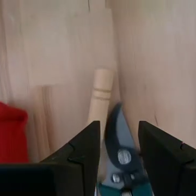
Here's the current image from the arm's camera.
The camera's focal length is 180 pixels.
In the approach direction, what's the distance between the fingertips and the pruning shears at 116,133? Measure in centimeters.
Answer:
roughly 4.9 centimeters
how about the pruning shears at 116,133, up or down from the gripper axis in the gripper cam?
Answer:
down
